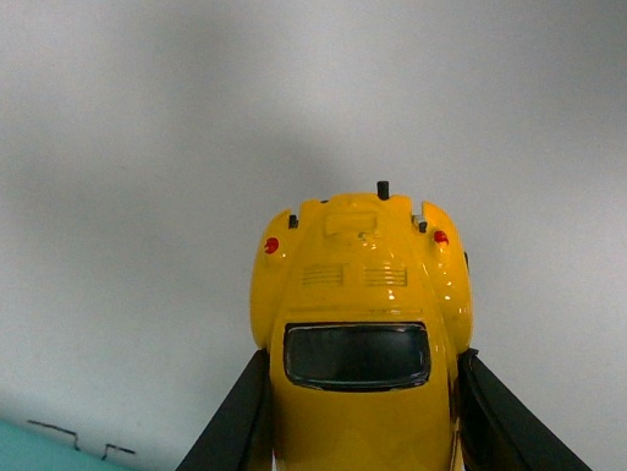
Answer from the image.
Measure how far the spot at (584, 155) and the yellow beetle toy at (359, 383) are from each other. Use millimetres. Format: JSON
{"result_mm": 135}
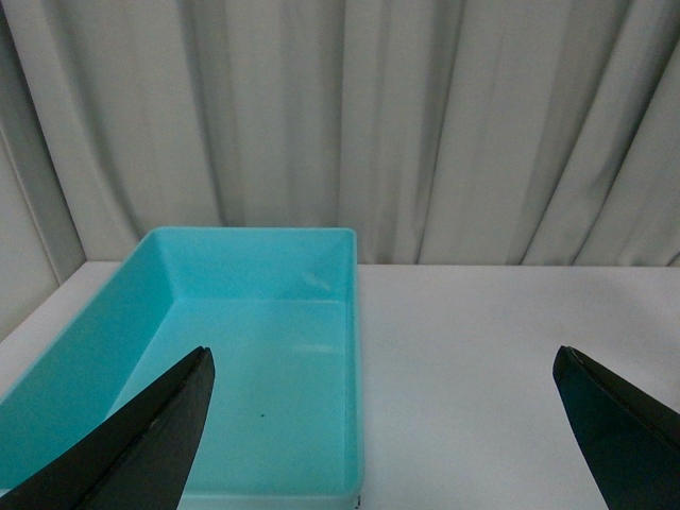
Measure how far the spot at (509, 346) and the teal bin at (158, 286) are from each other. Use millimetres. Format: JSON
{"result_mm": 423}
